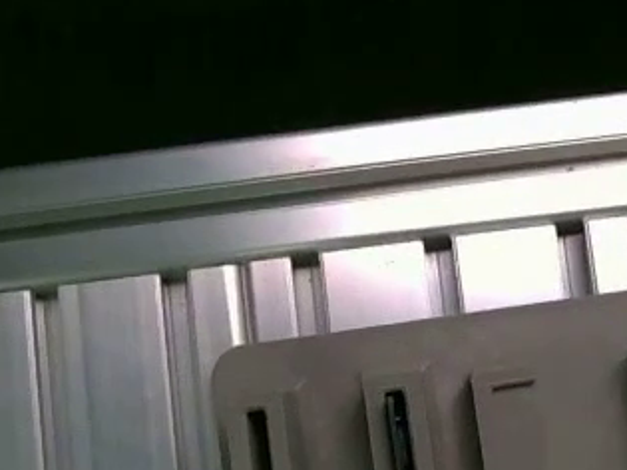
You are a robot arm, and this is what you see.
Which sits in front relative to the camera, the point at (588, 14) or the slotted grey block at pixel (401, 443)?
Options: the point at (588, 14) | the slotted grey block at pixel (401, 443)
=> the slotted grey block at pixel (401, 443)
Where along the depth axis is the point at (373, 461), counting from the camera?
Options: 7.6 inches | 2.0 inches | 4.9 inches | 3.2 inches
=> 7.6 inches
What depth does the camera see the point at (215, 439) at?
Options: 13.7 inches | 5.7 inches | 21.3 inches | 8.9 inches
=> 8.9 inches
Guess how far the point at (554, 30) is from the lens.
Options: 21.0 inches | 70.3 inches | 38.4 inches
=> 38.4 inches
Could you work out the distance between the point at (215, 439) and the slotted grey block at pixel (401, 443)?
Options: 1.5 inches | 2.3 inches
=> 2.3 inches
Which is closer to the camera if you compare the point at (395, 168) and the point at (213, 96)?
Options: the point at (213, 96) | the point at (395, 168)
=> the point at (395, 168)
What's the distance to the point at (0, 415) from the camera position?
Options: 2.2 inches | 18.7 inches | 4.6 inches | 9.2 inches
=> 9.2 inches
